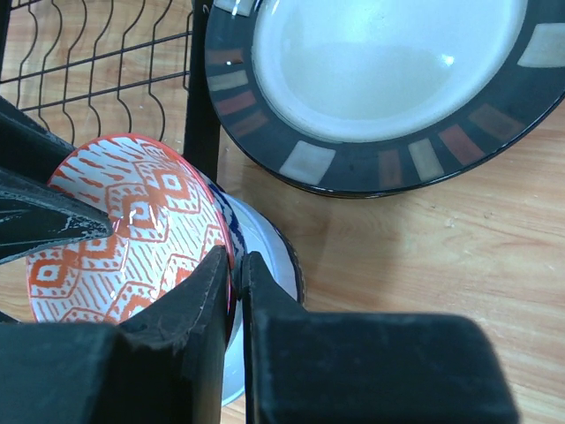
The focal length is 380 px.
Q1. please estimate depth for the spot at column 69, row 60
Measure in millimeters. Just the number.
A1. 360

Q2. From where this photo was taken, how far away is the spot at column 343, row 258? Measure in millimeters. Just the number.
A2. 269

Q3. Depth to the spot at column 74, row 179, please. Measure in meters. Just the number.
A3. 0.170

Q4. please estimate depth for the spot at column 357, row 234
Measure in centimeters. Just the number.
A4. 26.9

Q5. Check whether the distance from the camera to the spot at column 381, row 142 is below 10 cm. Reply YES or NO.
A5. NO

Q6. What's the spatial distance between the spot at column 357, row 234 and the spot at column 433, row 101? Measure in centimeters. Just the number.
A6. 9.8

